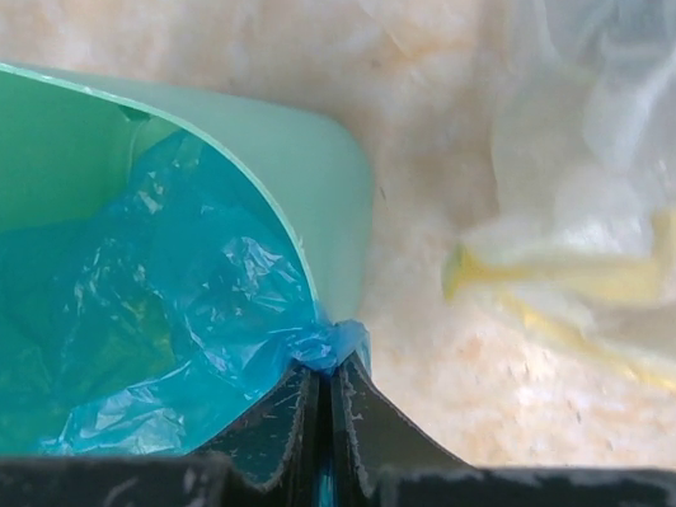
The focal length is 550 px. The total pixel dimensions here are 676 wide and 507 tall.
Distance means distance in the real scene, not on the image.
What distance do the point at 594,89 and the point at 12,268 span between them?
26.0cm

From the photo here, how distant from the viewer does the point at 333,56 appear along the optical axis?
36.8cm

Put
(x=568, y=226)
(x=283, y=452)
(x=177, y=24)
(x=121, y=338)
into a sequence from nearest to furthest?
(x=283, y=452), (x=568, y=226), (x=121, y=338), (x=177, y=24)

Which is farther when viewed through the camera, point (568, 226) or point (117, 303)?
point (117, 303)

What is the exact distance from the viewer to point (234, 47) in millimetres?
381

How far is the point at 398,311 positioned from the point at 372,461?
1.058 feet

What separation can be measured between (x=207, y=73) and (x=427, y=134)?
15.9 centimetres

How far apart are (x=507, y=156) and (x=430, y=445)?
0.264 m

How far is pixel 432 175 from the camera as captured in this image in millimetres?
369

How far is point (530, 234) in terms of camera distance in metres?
0.192

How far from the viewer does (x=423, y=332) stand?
1.277 ft

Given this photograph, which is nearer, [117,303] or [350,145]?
[117,303]

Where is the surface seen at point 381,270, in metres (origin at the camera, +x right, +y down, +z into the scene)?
(0.031, 0.012, 0.387)

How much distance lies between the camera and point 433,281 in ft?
1.251

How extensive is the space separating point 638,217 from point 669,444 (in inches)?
10.74

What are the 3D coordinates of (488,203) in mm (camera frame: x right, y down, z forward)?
(100, -33, 365)

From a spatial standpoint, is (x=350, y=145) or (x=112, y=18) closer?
(x=350, y=145)

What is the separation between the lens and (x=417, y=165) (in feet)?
1.212

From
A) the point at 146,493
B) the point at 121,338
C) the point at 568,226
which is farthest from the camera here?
the point at 121,338

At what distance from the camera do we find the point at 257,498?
0.134ft

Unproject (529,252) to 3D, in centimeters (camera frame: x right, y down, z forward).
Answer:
(6.6, 0.0, 19.0)

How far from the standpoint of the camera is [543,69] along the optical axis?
0.822ft

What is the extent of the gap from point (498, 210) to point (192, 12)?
248mm
